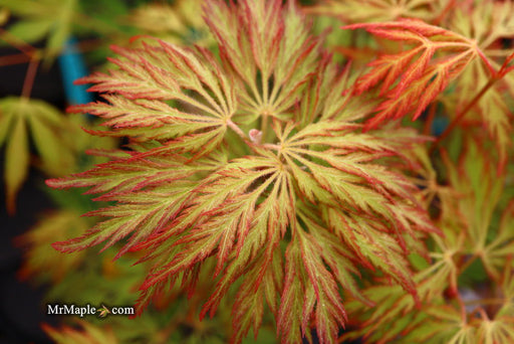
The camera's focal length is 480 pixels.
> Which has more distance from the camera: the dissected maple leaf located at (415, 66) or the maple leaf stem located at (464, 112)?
the maple leaf stem
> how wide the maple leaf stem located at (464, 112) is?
0.2 centimeters
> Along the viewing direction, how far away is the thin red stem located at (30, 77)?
24.1 centimeters
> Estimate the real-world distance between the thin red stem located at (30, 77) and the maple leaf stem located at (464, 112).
20.3 centimeters
